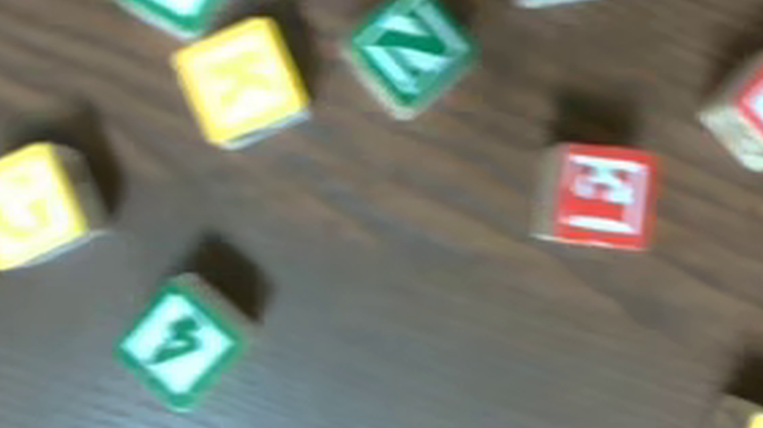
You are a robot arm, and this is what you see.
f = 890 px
how wide the green block at (410, 47) is? Answer in a sentence. Answer: From the image, the width of the green block at (410, 47) is estimated at 1.3 inches.
Camera-to-green block at (410, 47) range? Answer in a sentence. Answer: The green block at (410, 47) sits 10.6 inches from the camera.
